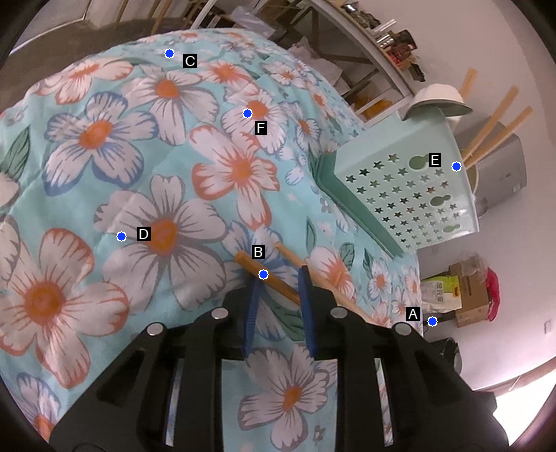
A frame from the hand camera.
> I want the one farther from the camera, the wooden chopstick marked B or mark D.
the wooden chopstick marked B
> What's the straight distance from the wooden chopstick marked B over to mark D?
7.2 cm
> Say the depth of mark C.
12.9 cm
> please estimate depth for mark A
130.9 cm
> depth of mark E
14.0 cm
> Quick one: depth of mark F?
14.5 cm
